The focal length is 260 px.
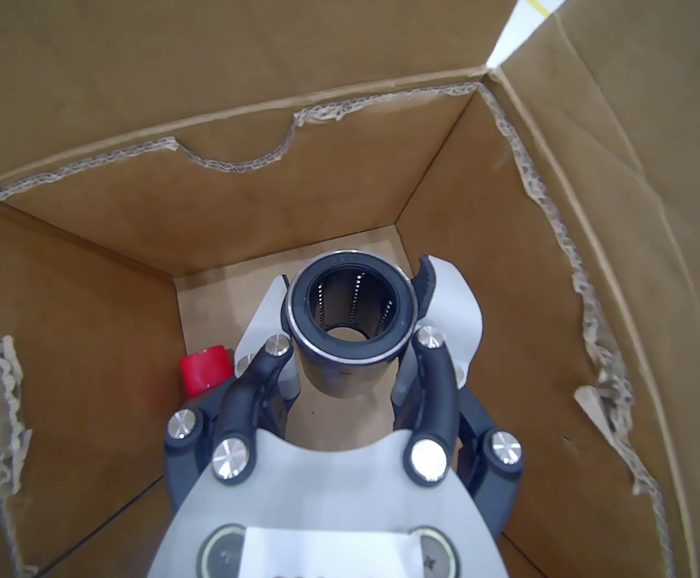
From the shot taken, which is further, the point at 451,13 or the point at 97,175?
the point at 97,175

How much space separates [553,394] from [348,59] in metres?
0.17

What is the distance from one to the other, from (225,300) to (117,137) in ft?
0.52

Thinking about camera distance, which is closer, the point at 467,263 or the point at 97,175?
the point at 97,175

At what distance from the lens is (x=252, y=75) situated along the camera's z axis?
90 millimetres

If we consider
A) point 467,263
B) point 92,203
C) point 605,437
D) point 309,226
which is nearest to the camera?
point 605,437

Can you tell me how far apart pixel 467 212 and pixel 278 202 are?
114 millimetres

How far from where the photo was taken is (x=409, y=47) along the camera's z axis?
94 mm

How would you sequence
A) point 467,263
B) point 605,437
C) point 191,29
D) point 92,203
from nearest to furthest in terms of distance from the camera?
1. point 191,29
2. point 605,437
3. point 92,203
4. point 467,263

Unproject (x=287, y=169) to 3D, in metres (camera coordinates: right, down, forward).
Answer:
(-0.025, -0.058, 0.137)

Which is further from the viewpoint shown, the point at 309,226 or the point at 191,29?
the point at 309,226

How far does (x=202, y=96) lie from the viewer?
9.2cm

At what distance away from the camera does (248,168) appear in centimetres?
12.9

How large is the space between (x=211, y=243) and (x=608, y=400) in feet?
0.77

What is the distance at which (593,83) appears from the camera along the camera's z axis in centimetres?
8.0

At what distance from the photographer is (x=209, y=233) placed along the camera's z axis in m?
0.18

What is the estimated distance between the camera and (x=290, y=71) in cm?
9.2

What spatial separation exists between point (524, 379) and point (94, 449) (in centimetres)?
21.9

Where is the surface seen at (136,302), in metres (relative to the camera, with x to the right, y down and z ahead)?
(-0.136, 0.016, 0.179)

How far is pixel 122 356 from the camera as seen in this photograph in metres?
0.15

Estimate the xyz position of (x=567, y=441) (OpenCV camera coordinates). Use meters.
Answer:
(0.115, 0.079, 0.115)

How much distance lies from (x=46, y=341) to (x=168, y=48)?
12.8 cm

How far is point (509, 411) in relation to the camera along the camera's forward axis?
0.503ft
